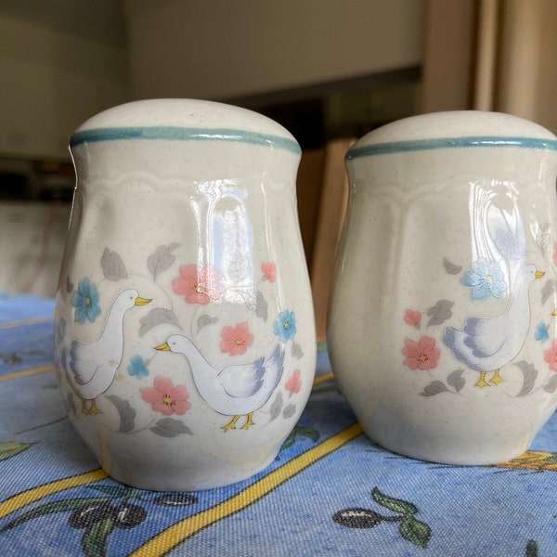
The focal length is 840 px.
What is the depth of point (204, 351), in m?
0.190
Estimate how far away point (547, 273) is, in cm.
21.4
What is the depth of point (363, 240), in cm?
22.3
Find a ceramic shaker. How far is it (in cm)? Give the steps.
Position in the image: (184, 294)
Edge pixels: (181, 99), (187, 489)
Size in pixels = √((187 − 181)² + (489 − 99)²) = 390 px
Physical size ≈ 8.9 cm
Depth = focal length × physical size ÷ size in pixels = 840 × 8.9 ÷ 390 = 19.2 cm
